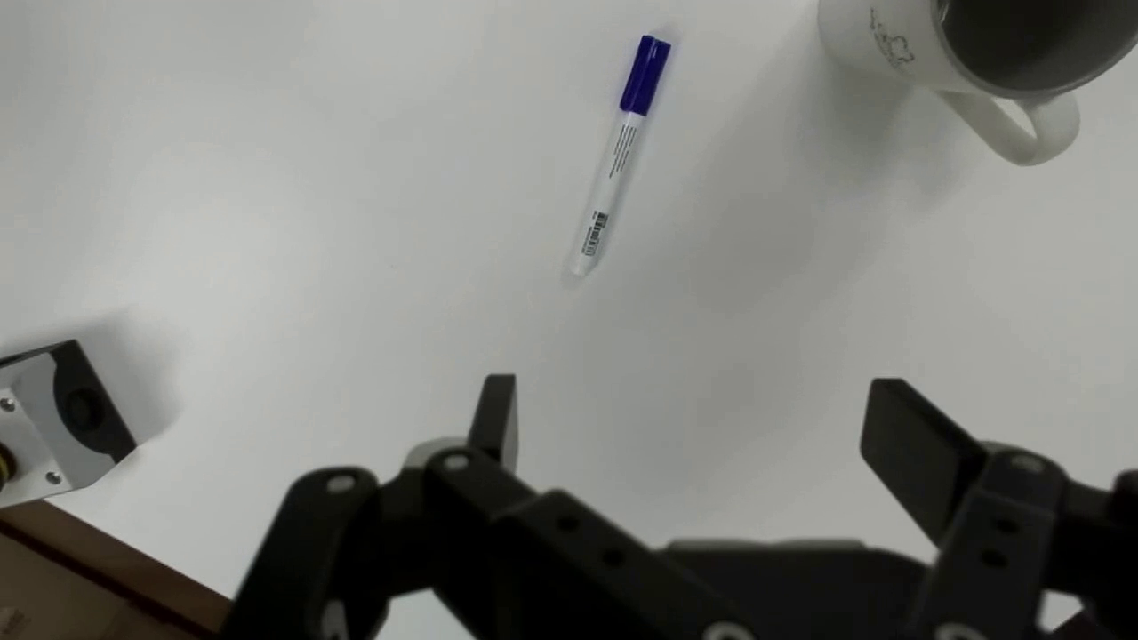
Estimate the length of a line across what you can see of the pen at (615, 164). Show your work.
Physical span ~ 13.4 cm
Edge pixels: (579, 276), (657, 39)
Span in pixels = sqrt((657 - 579)**2 + (276 - 39)**2) = 250 px
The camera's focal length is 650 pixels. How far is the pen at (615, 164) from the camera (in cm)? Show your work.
Depth = focal length * physical span / span in pixels = 650 * 13.4 / 250 = 34.8 cm
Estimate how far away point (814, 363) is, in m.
0.414
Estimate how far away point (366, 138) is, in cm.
36.1
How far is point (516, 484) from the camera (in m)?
0.111
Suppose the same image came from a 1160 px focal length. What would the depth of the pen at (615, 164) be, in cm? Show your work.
Depth = focal length * physical span / span in pixels = 1160 * 13.4 / 250 = 62.2 cm
